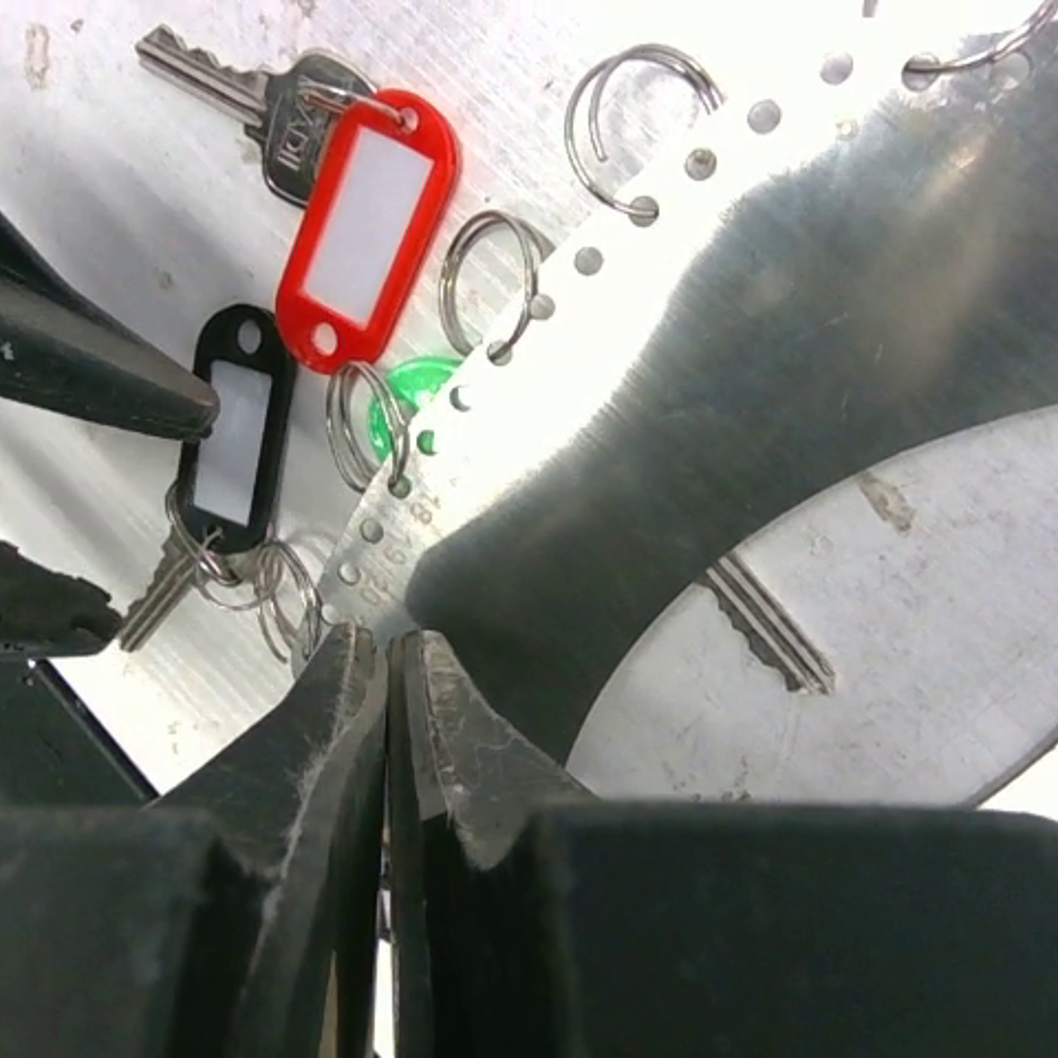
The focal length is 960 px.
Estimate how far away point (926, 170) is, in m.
0.123
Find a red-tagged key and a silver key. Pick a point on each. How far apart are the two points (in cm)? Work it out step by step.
Red-tagged key: at (389, 164), depth: about 15.7 cm
Silver key: at (175, 578), depth: about 20.1 cm
Offset across the image: about 8.4 cm
Depth offset = 20.1 - 15.7 = 4.4 cm
Straight-line distance = sqrt(offset across the image^2 + depth offset^2) = sqrt(8.4^2 + 4.4^2) = 9.5 cm
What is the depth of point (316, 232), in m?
0.165
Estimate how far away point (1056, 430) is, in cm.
12.5
